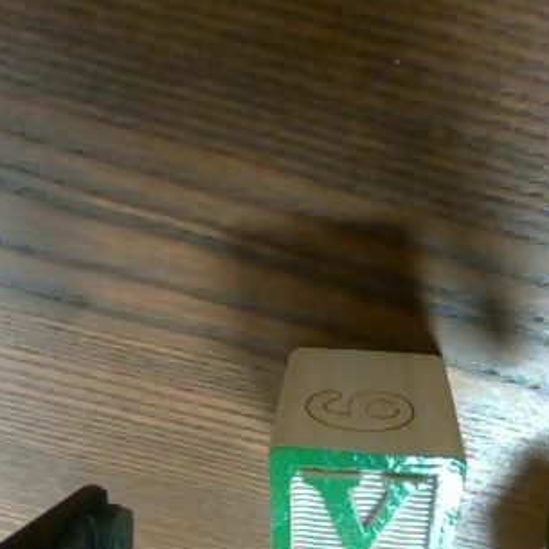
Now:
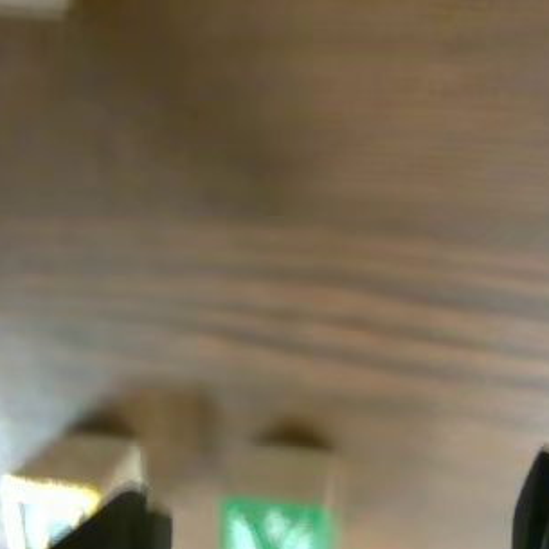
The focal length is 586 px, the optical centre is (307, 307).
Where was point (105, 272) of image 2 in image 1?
out of view
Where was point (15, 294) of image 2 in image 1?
out of view
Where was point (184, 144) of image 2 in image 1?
out of view
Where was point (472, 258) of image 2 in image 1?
out of view
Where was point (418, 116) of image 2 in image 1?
out of view
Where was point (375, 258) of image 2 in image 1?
out of view
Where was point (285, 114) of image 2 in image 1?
out of view
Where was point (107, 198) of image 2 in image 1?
out of view
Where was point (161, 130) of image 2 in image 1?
out of view
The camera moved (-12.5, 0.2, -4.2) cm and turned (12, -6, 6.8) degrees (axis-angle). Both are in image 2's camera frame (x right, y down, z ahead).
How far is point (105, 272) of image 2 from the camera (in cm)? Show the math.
Same point in image 1: out of view, so can't triangulate
Estimated depth: about 17.1 cm
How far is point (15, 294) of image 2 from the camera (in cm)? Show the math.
Same point in image 1: out of view, so can't triangulate
Estimated depth: about 17.7 cm
